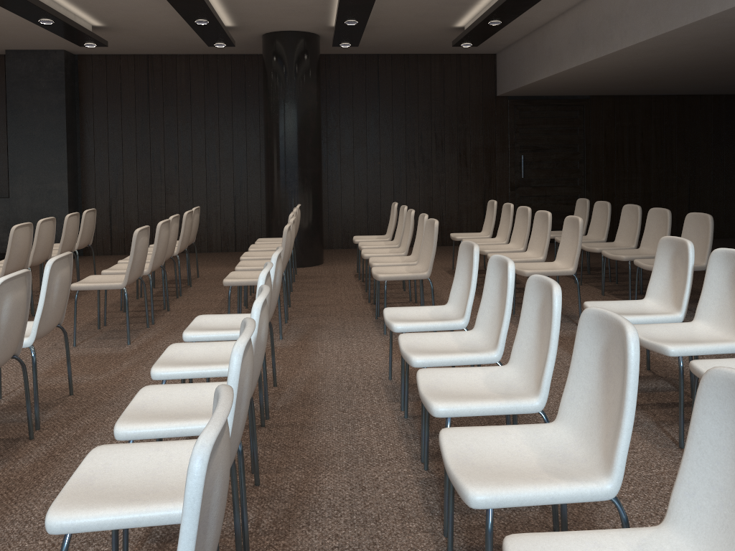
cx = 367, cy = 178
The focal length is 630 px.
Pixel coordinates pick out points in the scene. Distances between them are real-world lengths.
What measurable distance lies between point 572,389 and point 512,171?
27.9ft

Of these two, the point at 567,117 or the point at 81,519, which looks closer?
the point at 81,519

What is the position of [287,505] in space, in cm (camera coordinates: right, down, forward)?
(-32, 132, 255)

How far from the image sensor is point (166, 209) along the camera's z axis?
9963 mm

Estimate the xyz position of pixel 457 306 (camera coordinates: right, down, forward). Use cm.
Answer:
(55, 79, 385)

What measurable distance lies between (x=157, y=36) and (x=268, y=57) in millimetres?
1578

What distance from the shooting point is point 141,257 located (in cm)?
507

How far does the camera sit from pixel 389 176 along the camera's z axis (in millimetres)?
10244

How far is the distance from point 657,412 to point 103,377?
340 cm

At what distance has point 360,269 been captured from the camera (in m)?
8.21

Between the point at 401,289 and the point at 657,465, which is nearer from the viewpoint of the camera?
the point at 657,465

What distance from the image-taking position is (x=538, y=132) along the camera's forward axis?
413 inches

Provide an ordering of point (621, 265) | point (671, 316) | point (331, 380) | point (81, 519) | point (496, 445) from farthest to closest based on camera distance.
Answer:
1. point (621, 265)
2. point (331, 380)
3. point (671, 316)
4. point (496, 445)
5. point (81, 519)

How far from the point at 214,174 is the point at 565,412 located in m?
8.52

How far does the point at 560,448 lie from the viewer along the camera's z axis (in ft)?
6.62

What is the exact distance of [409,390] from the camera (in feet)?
12.5

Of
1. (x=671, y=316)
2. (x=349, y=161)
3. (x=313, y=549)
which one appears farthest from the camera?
(x=349, y=161)

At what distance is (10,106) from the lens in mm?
9351

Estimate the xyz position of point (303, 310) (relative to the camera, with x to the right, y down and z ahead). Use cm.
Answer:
(-60, 125, 595)

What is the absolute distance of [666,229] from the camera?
19.7 ft

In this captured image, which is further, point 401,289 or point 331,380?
point 401,289

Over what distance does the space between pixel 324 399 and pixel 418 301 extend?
2666 mm

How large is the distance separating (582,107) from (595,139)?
0.58 m
